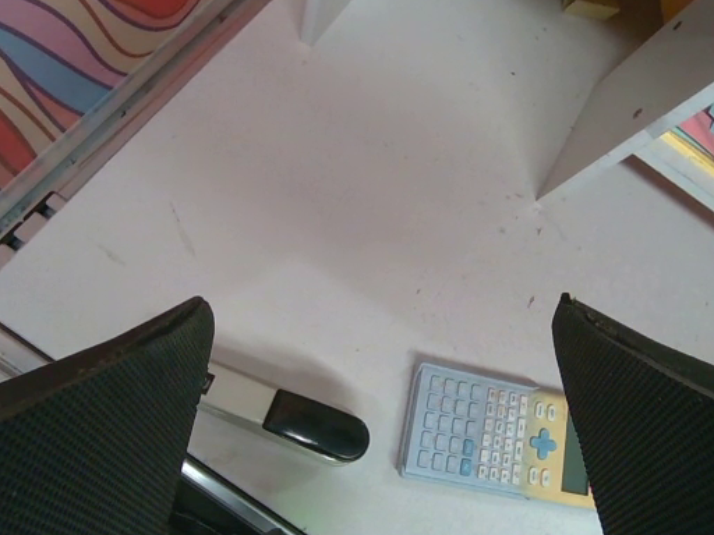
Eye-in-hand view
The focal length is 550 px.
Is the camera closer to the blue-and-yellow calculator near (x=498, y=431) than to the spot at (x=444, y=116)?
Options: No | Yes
Yes
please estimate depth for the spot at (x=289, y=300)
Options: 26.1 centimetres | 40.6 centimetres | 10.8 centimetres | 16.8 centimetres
40.6 centimetres
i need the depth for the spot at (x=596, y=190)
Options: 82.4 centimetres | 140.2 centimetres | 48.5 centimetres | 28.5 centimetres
48.5 centimetres
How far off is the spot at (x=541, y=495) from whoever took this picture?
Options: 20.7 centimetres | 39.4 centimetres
39.4 centimetres
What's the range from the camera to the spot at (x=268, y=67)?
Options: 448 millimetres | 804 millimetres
448 millimetres
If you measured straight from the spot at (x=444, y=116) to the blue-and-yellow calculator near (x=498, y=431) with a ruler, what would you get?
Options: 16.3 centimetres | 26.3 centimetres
26.3 centimetres
